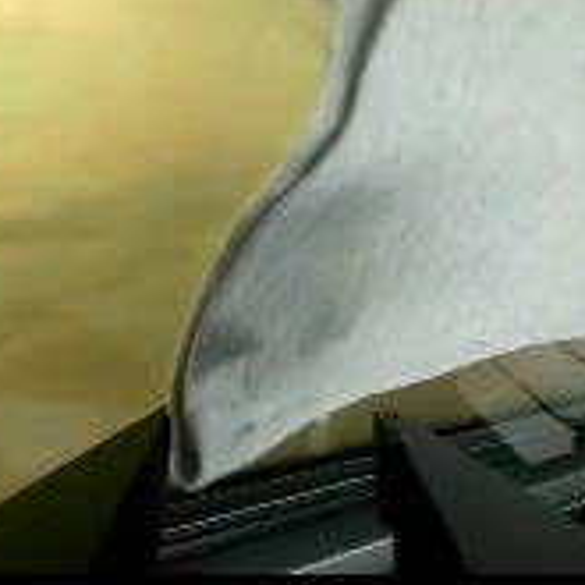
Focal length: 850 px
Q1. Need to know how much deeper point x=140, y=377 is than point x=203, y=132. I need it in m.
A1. Around 0.038 m

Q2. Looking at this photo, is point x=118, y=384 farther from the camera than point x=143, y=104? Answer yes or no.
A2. Yes

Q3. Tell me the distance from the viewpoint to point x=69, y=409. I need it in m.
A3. Around 0.184 m

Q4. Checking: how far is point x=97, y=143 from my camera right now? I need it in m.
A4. Around 0.140 m

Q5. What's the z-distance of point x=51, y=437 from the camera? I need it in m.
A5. Around 0.187 m

